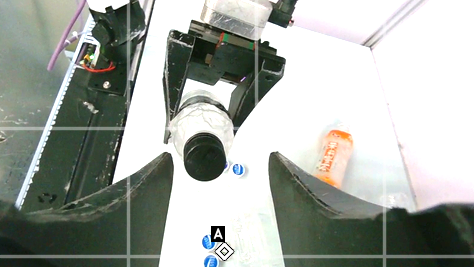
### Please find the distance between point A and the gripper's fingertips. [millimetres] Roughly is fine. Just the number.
367

